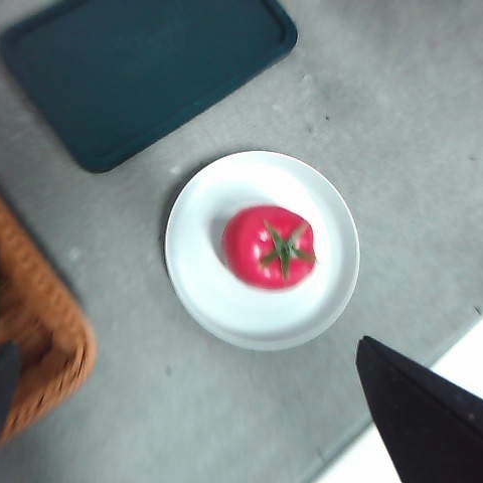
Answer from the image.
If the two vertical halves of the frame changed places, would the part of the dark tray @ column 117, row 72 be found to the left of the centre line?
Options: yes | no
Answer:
no
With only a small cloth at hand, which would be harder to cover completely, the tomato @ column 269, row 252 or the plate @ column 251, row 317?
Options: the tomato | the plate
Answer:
the plate
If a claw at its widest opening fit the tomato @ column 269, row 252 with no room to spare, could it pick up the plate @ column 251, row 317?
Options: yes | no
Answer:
no
